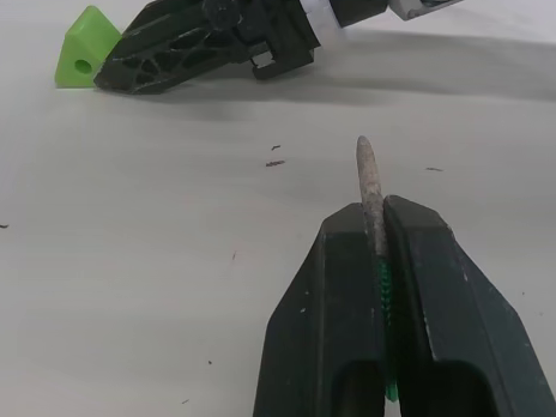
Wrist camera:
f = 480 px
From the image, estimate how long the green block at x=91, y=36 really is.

approx. 0.040 m

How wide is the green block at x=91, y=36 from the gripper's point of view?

approx. 0.018 m

